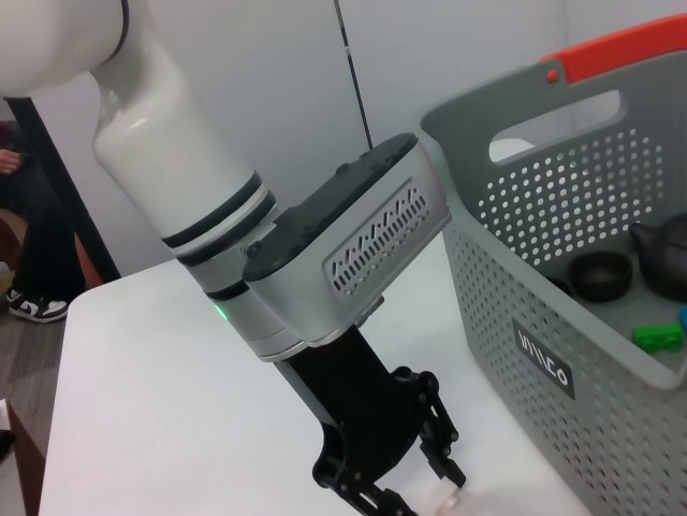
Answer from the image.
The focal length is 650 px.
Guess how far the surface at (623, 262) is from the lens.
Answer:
52.7 centimeters
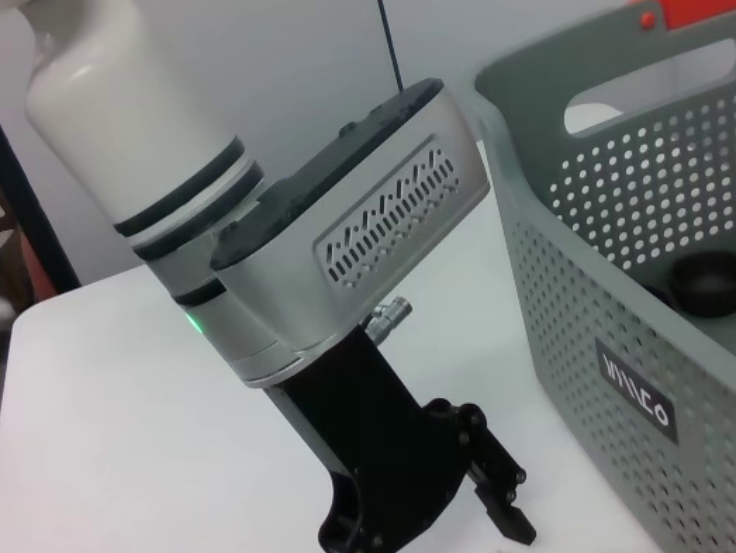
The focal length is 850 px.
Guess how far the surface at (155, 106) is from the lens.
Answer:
28.1 centimeters
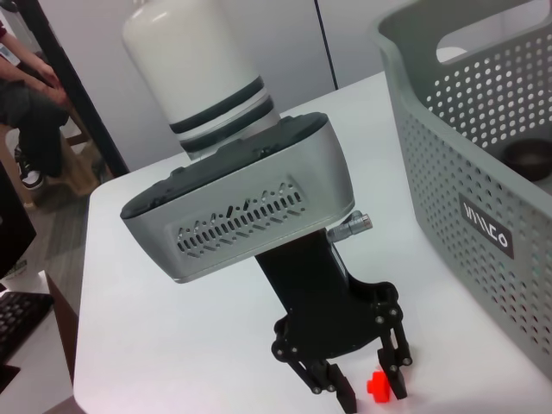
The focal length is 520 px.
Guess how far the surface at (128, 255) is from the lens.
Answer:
61.0 centimeters
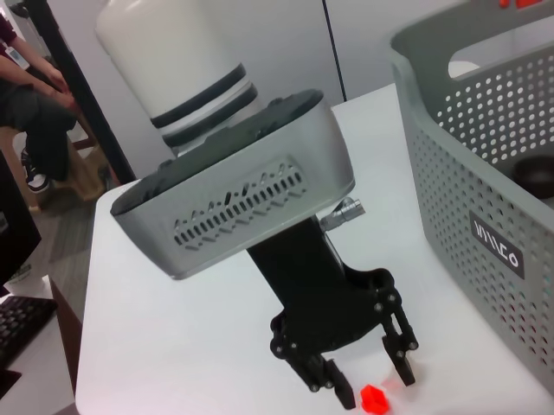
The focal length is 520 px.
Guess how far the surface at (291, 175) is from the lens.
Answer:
21.5 centimeters
